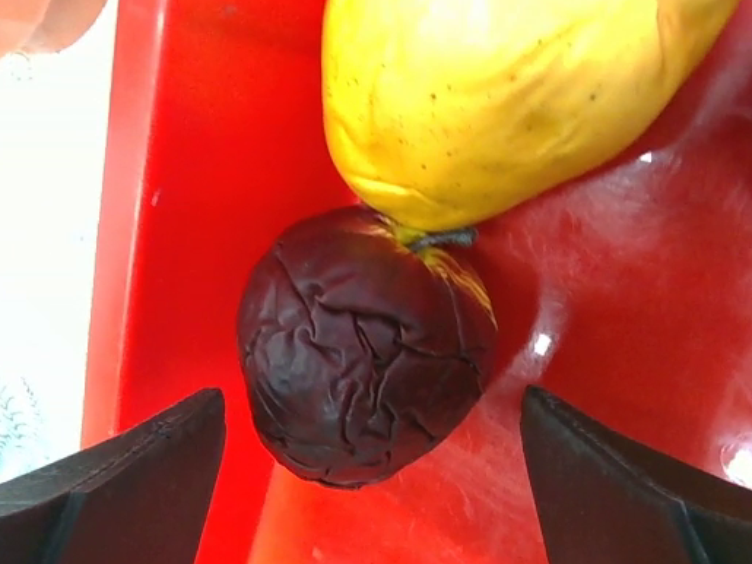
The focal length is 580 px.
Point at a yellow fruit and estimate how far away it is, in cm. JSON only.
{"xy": [479, 89], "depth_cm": 9.8}
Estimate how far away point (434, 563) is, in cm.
19.8
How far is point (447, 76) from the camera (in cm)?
9.8
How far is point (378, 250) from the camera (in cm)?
12.6
